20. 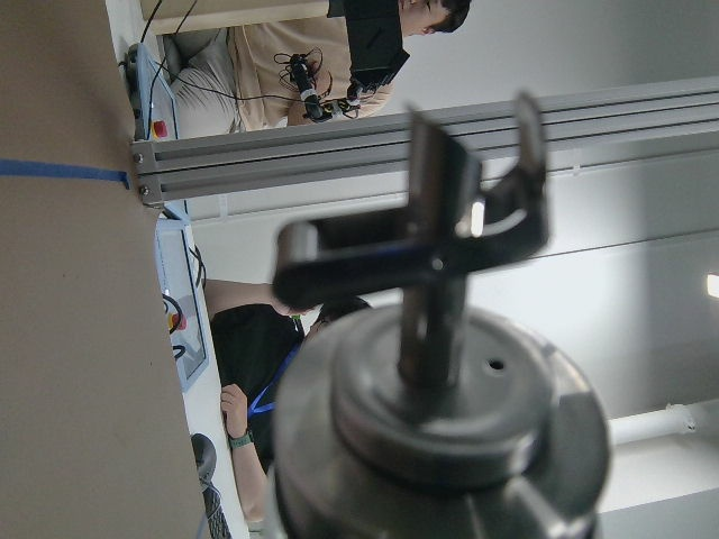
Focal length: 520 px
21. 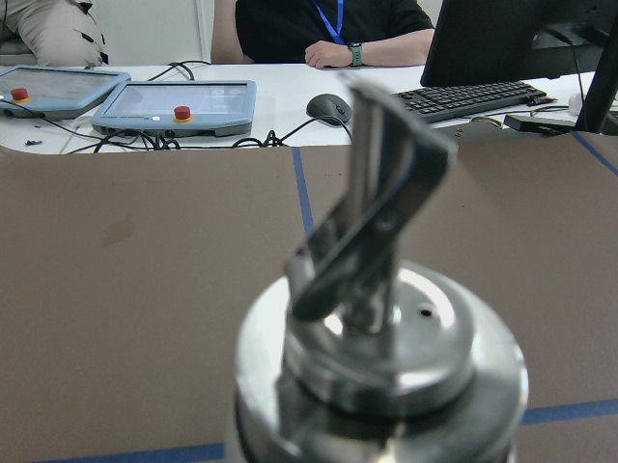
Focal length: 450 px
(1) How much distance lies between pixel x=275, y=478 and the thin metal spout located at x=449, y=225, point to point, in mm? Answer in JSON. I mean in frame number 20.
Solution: {"value_mm": 88}
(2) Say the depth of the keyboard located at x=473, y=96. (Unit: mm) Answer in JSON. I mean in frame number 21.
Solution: {"value_mm": 994}
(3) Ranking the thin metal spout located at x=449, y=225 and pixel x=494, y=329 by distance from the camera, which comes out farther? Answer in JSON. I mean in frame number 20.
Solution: {"value": "pixel x=494, y=329"}
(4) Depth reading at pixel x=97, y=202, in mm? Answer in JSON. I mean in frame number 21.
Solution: {"value_mm": 481}
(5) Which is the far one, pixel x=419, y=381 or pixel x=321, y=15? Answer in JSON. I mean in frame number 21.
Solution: {"value": "pixel x=321, y=15"}
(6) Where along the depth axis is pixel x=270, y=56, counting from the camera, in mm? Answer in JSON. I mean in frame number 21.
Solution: {"value_mm": 1275}
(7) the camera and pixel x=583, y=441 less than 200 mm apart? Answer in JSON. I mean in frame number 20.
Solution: {"value": true}
